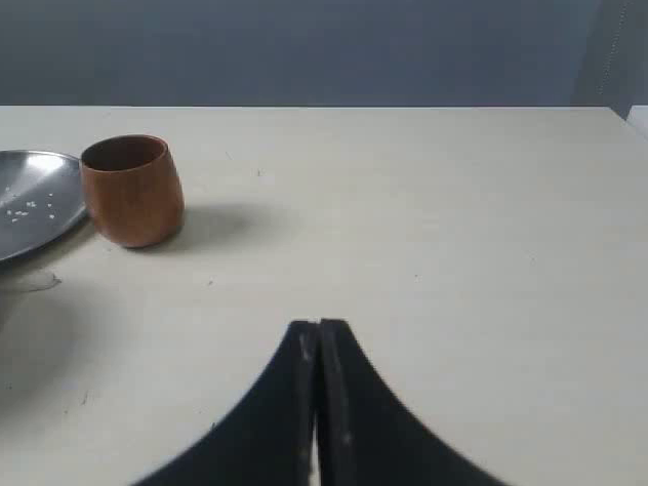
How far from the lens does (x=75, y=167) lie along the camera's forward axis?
0.506m

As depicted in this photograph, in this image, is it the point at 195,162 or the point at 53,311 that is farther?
the point at 195,162

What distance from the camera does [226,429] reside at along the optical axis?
0.074 meters

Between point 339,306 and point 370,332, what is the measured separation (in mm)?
33

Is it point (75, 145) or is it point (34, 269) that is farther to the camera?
point (75, 145)

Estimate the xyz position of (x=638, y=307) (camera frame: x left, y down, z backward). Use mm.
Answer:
(-226, 46, -370)

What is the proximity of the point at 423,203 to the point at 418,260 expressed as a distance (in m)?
0.087

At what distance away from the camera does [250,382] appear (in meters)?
0.318

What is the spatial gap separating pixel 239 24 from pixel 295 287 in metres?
0.602

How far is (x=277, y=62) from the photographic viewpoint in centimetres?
86.1

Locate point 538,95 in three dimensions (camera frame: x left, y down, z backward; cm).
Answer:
(-38.4, -26.3, -90.1)

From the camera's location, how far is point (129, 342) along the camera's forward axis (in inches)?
13.56

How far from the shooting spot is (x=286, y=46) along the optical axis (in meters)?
0.845

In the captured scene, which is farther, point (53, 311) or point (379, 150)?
point (379, 150)

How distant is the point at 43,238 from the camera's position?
0.430m

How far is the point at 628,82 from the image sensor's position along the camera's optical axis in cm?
86.2

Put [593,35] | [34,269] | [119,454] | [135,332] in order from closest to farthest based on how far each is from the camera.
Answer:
[119,454] → [135,332] → [34,269] → [593,35]

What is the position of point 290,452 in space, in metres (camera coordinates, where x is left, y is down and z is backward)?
(0.004, 0.027, -0.068)

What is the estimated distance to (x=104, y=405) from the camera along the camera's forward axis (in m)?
0.307

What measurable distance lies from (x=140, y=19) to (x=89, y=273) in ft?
1.946

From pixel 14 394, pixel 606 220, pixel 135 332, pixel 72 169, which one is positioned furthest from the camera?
pixel 72 169

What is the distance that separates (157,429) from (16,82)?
87.0cm

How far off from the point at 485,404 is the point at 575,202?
0.261 m
